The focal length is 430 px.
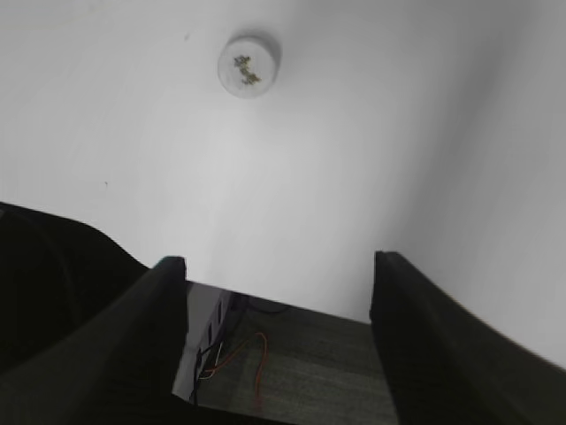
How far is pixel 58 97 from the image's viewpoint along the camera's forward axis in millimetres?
234

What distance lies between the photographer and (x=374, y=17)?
198 millimetres

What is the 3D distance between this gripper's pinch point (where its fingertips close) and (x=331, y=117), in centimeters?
12.5

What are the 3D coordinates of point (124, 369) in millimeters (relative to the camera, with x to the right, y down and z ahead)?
(-28, 31, 77)

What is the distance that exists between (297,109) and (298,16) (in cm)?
4.4

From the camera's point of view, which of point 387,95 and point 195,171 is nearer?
point 387,95

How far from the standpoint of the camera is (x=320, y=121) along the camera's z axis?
226 mm

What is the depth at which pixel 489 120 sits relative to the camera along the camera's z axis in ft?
0.711

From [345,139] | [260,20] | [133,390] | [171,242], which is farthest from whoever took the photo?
[171,242]

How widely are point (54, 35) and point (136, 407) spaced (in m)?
0.201

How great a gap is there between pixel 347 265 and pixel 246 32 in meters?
0.146

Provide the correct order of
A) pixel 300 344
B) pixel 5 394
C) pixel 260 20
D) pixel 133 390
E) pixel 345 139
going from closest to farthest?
pixel 5 394 < pixel 133 390 < pixel 260 20 < pixel 345 139 < pixel 300 344

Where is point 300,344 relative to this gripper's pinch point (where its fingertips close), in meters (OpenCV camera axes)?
(0.041, 0.369, 1.033)

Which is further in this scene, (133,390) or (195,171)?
(195,171)

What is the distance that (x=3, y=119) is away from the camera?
0.800 feet

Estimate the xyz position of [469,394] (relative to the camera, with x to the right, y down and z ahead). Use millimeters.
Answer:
(28, 30, 66)

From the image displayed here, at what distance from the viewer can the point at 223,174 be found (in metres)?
0.247

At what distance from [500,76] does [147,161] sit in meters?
0.188

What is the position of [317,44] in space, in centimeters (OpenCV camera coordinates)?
(1.6, -7.2, 20.7)

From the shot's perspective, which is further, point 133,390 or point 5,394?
point 133,390

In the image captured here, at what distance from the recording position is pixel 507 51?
20.0cm

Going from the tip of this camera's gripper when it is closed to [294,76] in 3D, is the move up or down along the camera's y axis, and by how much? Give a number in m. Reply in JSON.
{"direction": "up", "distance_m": 0.085}

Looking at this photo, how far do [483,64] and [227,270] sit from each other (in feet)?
0.608

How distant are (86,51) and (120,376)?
0.631ft

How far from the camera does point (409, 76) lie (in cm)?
21.0

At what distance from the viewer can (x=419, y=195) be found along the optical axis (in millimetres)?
241

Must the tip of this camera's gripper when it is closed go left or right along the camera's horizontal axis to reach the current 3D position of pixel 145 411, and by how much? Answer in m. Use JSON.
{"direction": "left", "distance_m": 0.027}
